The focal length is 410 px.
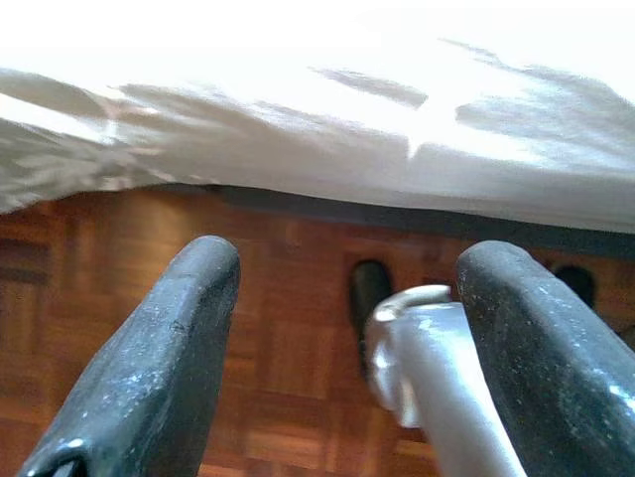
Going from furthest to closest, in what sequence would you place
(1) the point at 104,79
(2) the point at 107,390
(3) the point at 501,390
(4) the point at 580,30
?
(1) the point at 104,79 → (4) the point at 580,30 → (3) the point at 501,390 → (2) the point at 107,390

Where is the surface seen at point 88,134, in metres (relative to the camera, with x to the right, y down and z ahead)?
(-0.148, -0.066, 0.254)

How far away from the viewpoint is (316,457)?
0.72m

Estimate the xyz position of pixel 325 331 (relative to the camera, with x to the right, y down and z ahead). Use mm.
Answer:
(11, 162, 695)

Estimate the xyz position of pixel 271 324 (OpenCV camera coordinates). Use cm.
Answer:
(-8.5, 15.1, 69.8)

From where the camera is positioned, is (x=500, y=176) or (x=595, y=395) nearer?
(x=595, y=395)

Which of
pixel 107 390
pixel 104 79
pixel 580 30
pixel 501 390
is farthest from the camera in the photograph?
pixel 104 79

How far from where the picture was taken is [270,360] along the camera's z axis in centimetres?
70.5

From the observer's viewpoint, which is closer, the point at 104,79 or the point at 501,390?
the point at 501,390

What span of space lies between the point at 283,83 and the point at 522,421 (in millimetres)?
195

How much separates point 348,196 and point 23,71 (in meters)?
0.21

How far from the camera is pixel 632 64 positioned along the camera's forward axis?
192mm

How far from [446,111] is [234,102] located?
4.65 inches

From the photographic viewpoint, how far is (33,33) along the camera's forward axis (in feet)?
0.72

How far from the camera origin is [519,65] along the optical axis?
0.654 ft

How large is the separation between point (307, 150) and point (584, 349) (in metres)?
0.20

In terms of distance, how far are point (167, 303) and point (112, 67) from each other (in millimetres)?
210

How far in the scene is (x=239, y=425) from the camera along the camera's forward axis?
0.72 m

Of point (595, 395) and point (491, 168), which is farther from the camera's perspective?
point (491, 168)

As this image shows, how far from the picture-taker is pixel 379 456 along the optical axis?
71.5cm

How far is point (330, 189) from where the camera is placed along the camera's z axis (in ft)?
0.95

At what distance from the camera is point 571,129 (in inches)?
8.37

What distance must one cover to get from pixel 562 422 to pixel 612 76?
0.667 ft
